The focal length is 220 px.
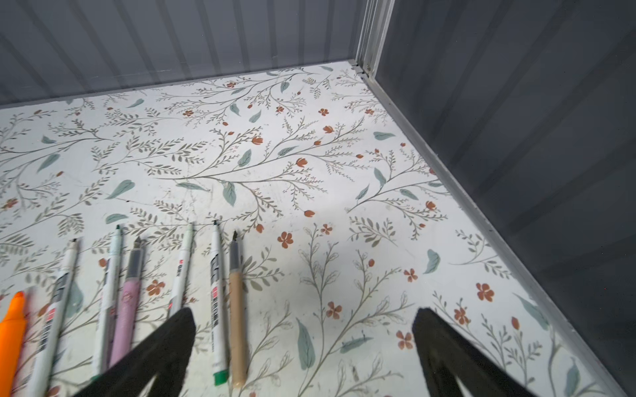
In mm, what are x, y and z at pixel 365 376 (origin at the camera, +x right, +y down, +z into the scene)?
(47, 136, 176)

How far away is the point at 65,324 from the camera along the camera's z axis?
19.0cm

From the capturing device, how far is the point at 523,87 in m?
0.24

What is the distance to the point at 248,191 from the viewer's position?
27.1cm

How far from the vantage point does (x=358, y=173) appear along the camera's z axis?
290 mm

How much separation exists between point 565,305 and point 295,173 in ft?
1.07

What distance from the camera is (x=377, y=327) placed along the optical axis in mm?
194

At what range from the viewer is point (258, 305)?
202 mm

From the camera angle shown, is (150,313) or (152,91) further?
(152,91)

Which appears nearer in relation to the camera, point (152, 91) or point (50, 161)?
point (50, 161)

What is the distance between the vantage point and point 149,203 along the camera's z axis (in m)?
0.26

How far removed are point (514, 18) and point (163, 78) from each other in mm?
525

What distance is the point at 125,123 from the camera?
1.090 feet

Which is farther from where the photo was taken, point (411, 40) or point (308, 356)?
point (411, 40)

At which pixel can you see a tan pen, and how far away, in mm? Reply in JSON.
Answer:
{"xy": [237, 323], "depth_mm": 185}

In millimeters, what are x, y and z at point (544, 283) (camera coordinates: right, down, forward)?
(272, 96, 253)

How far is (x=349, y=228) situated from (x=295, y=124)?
17.7 centimetres

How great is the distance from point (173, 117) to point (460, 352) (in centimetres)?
40.4
